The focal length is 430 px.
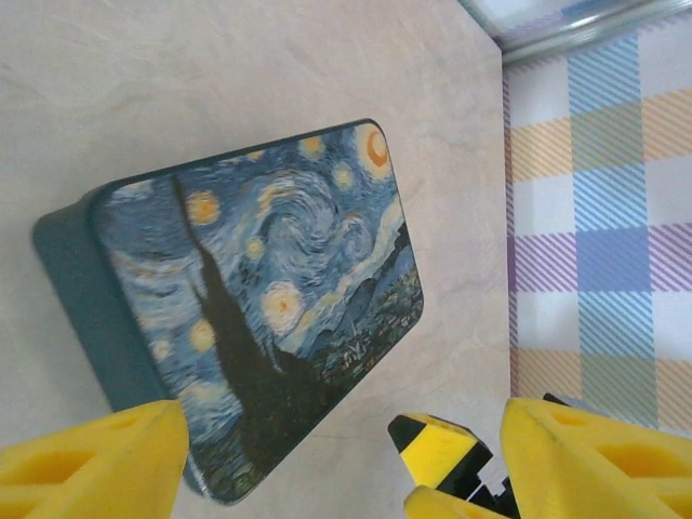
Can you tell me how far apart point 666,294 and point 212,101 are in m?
0.601

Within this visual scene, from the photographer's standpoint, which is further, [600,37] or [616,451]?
[600,37]

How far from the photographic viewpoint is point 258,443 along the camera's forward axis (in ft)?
0.562

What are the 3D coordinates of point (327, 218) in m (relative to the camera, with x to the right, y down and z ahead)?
(-0.006, -0.021, 0.208)

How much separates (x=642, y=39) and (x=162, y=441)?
2.470 feet

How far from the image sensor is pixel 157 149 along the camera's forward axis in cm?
22.2

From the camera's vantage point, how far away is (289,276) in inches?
7.39

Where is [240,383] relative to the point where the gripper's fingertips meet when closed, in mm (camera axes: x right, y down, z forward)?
(-40, 13, 73)

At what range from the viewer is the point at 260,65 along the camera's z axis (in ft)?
0.909

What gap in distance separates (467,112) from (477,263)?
0.188 metres

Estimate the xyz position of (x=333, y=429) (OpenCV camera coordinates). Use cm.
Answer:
(-0.5, 12.6, 31.6)

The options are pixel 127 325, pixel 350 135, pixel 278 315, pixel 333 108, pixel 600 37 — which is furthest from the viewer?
pixel 600 37

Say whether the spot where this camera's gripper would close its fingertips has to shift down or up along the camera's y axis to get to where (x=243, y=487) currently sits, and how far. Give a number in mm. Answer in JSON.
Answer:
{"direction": "down", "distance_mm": 53}

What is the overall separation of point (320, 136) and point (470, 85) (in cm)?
40.9

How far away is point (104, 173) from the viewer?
0.662ft

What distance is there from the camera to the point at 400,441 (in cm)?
30.3

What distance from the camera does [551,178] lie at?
64.7 centimetres

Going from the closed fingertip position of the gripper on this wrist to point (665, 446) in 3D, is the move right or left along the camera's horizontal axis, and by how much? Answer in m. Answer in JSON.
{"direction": "right", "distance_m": 0.052}

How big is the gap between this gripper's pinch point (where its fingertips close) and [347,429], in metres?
0.254

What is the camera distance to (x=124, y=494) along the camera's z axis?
2.68 inches

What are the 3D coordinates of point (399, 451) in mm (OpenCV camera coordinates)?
(43, 136, 302)

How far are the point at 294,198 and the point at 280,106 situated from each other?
0.127 metres

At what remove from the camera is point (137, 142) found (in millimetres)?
214

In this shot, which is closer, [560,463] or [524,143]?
[560,463]

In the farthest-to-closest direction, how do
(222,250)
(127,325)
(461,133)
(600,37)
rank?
1. (600,37)
2. (461,133)
3. (222,250)
4. (127,325)

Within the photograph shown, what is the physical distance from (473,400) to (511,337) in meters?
0.212

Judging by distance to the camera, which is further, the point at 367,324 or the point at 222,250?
the point at 367,324
